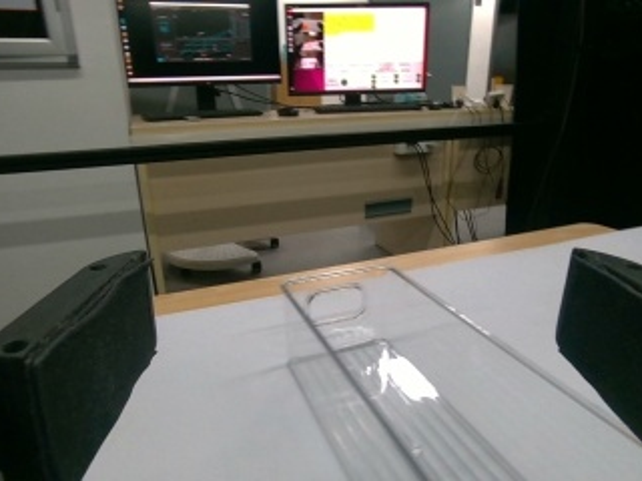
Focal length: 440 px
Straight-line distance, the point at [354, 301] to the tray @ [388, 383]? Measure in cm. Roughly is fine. about 7 centimeters
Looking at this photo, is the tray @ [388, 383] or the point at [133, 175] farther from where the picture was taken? the point at [133, 175]
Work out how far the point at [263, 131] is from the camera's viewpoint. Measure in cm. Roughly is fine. about 146 centimeters
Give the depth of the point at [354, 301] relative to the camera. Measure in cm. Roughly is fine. about 38 centimeters
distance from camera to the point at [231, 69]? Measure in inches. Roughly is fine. about 69 inches
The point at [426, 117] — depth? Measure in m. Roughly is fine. about 1.68 meters
